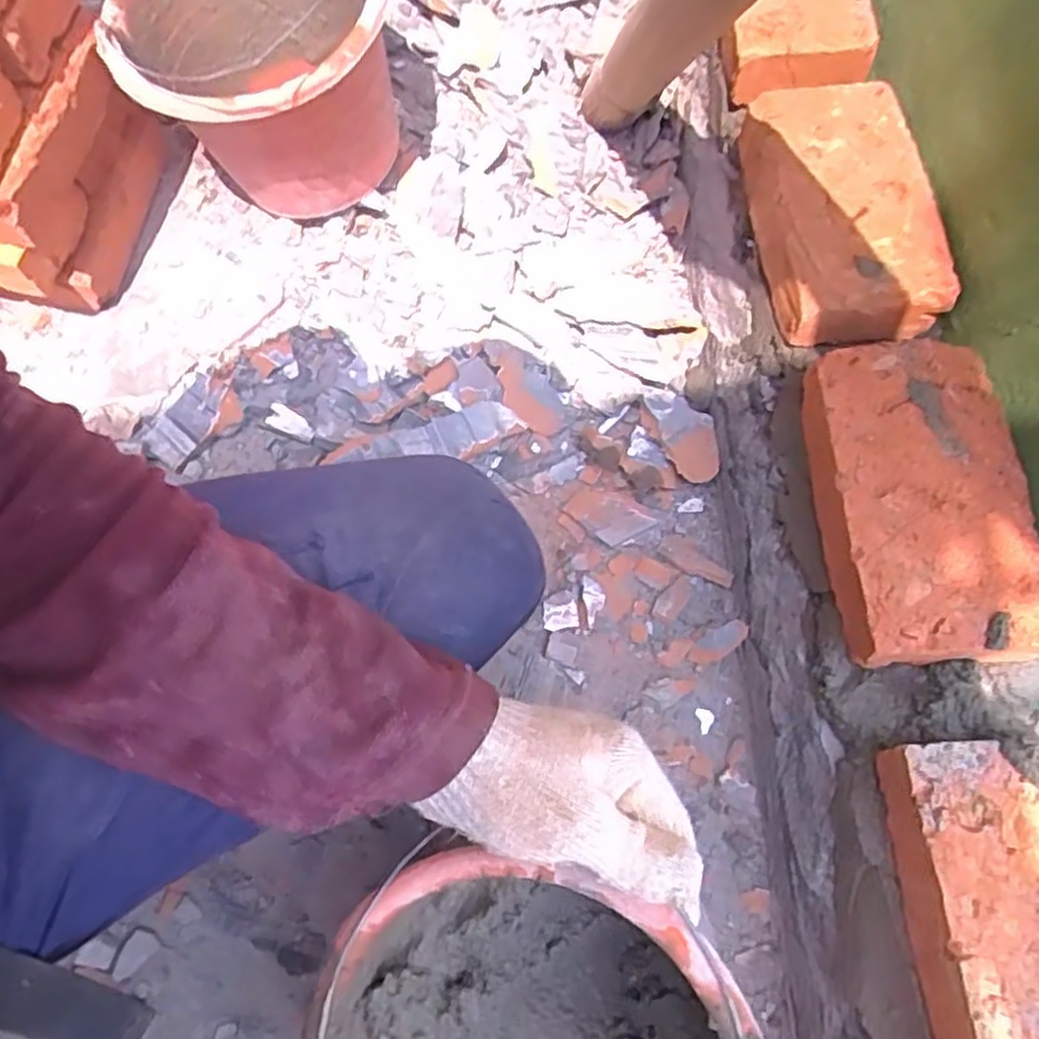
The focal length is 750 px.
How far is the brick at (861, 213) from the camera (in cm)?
53.8
